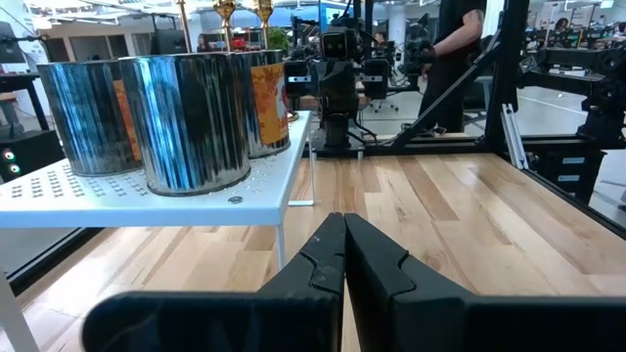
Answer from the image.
the metal candle tin at <181, 93> span across (millimetres): 68
the grey tin at <248, 60> camera range (millimetres): 248
